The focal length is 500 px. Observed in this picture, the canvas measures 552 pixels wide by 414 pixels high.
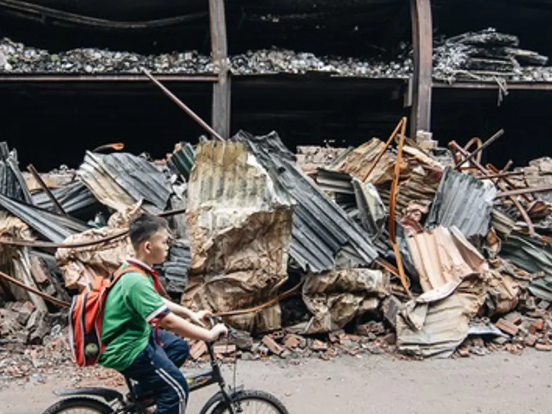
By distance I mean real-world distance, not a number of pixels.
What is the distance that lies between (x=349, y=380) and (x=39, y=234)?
3.62 metres

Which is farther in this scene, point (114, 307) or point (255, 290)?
point (255, 290)

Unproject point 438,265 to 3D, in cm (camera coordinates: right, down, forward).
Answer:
(176, 66, 579)

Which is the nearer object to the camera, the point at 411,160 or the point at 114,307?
the point at 114,307

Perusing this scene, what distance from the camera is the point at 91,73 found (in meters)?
9.05

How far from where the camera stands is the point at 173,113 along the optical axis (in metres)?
12.2

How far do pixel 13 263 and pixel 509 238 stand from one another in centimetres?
600

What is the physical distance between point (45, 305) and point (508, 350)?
4.90 m

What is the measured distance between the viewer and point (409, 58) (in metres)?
10.8

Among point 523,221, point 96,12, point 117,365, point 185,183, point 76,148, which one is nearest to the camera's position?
point 117,365

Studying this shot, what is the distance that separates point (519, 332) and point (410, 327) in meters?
1.33

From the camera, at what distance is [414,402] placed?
4.13 m

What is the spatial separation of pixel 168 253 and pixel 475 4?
375 inches

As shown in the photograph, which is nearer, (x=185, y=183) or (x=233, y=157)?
(x=233, y=157)

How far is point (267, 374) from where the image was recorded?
4.57 metres

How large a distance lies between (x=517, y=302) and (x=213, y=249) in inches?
143

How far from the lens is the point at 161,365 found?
248 cm

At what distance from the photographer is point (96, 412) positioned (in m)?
2.59

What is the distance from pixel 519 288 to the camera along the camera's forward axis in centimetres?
619

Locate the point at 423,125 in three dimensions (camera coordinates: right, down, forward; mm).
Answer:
(2695, -1506, 9957)

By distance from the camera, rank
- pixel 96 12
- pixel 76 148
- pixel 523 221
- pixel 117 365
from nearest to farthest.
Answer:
pixel 117 365 < pixel 523 221 < pixel 96 12 < pixel 76 148

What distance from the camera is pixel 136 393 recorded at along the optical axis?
2565 millimetres

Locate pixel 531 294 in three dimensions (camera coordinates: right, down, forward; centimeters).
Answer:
(303, 107, 644)
